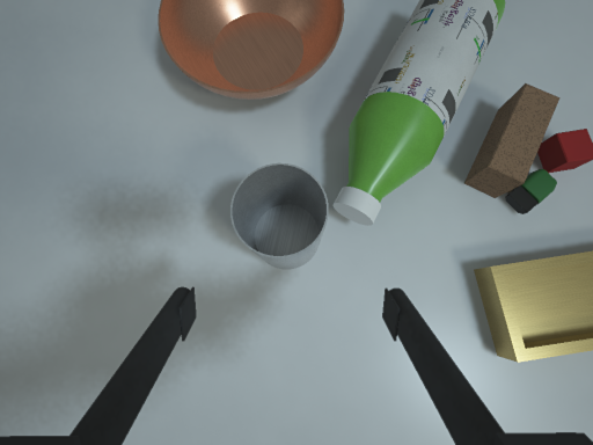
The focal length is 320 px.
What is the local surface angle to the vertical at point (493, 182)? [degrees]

0

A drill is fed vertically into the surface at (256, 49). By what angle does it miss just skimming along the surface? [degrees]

90

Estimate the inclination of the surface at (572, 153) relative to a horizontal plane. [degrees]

1

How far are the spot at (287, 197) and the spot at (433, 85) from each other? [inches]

5

